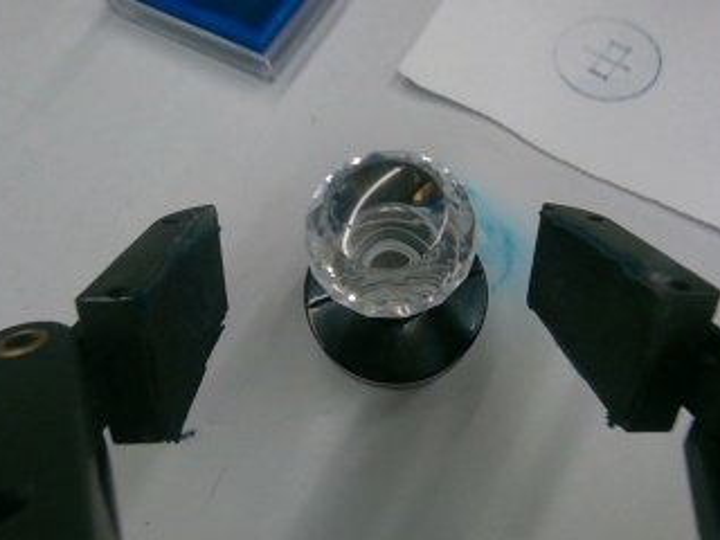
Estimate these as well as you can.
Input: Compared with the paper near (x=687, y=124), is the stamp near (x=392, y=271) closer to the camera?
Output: yes
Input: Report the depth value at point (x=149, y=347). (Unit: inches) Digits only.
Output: 3.0
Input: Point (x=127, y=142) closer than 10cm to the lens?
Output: no
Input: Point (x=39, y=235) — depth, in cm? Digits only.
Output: 17.7
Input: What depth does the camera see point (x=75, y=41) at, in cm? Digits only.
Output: 20.8
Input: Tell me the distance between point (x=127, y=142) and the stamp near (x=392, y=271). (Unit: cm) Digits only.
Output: 14.0
